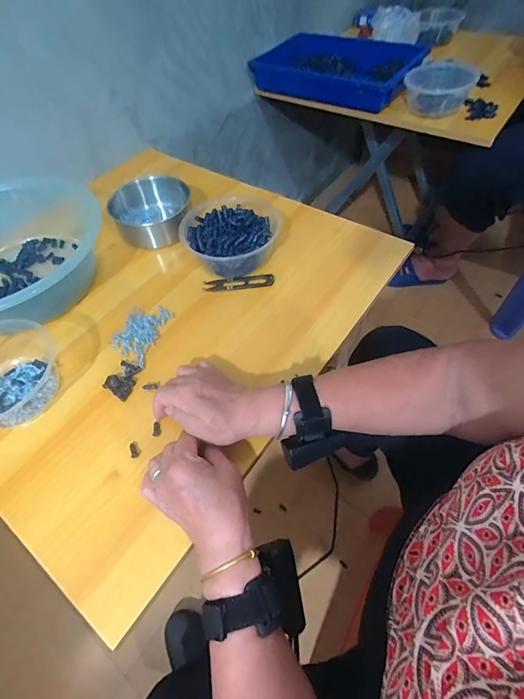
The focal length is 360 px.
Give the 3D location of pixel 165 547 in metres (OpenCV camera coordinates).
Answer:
(-0.088, 0.180, 0.328)

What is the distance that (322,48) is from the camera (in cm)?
77.6

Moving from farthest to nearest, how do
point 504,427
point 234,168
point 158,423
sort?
point 234,168 → point 158,423 → point 504,427

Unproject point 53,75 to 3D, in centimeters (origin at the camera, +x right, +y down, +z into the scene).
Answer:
(-32.0, -42.1, 55.4)

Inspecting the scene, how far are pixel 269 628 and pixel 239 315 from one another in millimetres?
334

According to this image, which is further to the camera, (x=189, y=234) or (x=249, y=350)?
(x=189, y=234)

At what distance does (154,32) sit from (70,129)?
0.23 meters

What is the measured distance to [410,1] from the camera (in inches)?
39.66

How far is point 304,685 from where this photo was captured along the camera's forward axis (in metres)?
0.25

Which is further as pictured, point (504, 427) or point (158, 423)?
point (158, 423)

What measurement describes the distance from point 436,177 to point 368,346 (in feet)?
2.99

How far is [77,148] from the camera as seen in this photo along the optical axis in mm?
622

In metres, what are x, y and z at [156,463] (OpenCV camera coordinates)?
(-0.100, 0.108, 0.344)

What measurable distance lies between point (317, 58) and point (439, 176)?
0.56 metres

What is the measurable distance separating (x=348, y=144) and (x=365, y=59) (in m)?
0.37

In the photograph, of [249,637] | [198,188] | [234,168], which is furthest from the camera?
[234,168]

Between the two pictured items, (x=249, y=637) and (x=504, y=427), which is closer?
(x=249, y=637)

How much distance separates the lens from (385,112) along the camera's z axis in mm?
682

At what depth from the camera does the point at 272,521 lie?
0.77 meters

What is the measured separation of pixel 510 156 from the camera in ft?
2.43

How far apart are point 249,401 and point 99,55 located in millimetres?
628

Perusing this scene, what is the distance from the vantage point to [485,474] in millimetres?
249

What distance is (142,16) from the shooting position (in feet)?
1.96
